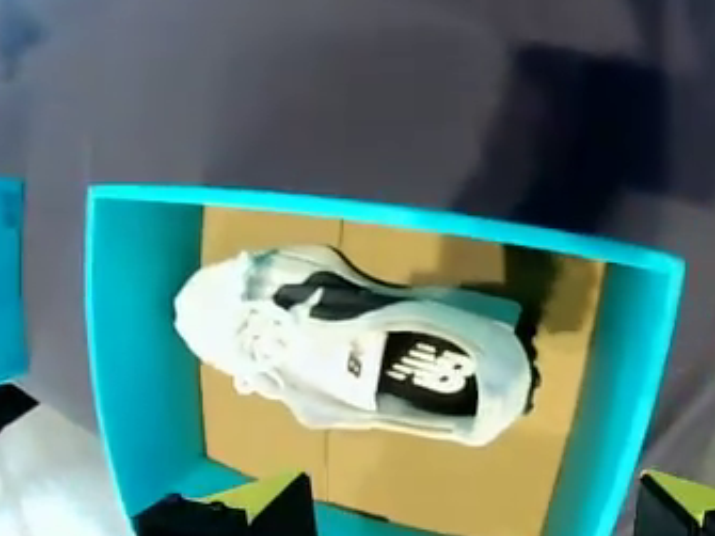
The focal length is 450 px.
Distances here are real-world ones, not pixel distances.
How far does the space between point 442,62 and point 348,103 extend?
8.2 cm

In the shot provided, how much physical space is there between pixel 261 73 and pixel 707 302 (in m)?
0.426

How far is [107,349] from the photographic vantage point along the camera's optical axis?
316 mm

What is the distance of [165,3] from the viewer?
1.390ft

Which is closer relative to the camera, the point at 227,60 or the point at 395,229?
the point at 395,229

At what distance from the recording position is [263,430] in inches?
16.34

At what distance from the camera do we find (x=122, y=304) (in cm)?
32.9

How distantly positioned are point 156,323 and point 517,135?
33.5 centimetres

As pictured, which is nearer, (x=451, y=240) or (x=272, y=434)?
(x=451, y=240)

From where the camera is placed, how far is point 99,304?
30.5cm

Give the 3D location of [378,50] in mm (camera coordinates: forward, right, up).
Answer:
(343, 8, 179)

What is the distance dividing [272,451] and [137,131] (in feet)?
1.191

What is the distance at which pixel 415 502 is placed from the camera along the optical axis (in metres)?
0.368

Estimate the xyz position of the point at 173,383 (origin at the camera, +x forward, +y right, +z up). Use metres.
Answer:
(0.399, -0.181, -0.103)

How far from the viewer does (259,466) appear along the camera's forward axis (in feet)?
1.386

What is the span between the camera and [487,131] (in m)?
0.319

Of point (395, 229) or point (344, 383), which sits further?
point (395, 229)
